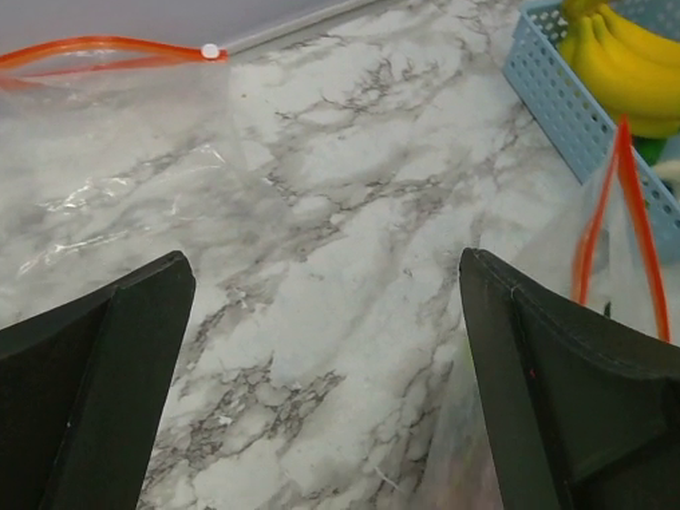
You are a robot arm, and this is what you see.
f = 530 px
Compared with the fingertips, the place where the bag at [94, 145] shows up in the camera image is higher.
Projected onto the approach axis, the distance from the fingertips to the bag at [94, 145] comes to 26 centimetres.
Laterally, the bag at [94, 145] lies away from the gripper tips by 23 centimetres left.
